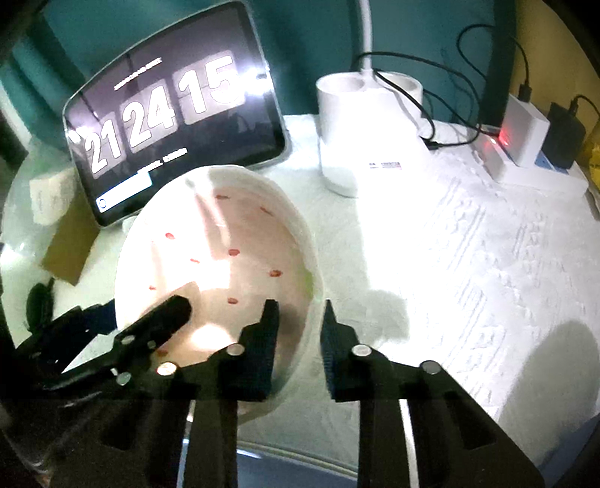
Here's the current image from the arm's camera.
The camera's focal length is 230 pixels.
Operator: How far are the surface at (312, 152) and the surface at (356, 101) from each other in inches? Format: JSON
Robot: {"answer_in": 3}
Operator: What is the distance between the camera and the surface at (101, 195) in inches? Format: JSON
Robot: {"answer_in": 8}
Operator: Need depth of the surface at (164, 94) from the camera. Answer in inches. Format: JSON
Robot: {"answer_in": 6}
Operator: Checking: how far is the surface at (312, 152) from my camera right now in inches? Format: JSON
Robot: {"answer_in": 8}
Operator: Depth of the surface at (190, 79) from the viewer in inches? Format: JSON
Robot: {"answer_in": 6}
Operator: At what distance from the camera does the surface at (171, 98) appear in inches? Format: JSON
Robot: {"answer_in": 6}
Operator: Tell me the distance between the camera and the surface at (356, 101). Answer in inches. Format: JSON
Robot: {"answer_in": 6}
